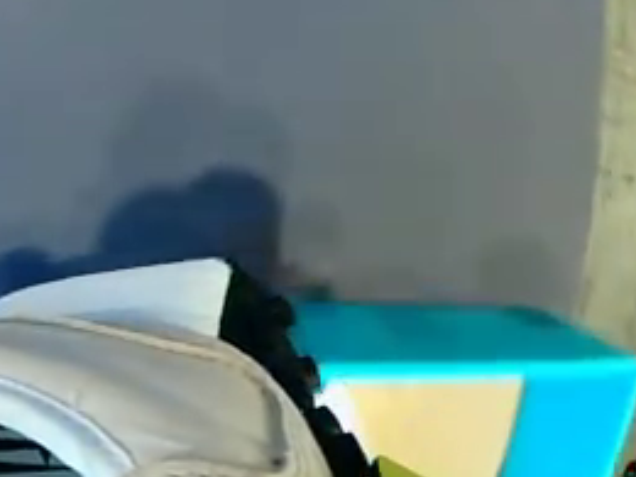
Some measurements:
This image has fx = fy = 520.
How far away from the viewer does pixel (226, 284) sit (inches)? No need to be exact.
Approx. 5 inches.

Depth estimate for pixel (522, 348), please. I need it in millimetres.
Approx. 303 millimetres.

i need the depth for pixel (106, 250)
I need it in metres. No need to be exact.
Approx. 0.36 metres.

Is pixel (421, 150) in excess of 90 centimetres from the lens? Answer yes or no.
No.

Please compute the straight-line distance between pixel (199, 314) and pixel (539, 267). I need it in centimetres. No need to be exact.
Approx. 38 centimetres.

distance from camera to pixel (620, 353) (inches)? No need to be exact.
Approx. 12 inches.

